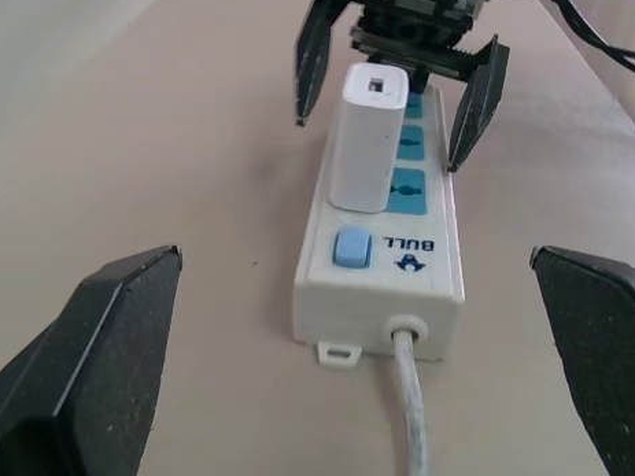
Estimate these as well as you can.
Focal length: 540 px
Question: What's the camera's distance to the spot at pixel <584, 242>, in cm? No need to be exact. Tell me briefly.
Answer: 25 cm.

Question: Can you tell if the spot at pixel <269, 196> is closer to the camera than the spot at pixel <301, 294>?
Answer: No

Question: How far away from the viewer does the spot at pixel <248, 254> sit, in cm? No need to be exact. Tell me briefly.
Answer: Roughly 24 cm from the viewpoint.

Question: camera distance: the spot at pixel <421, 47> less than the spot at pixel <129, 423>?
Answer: No

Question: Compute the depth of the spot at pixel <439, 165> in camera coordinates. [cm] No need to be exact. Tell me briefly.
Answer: I'd say 23 cm.

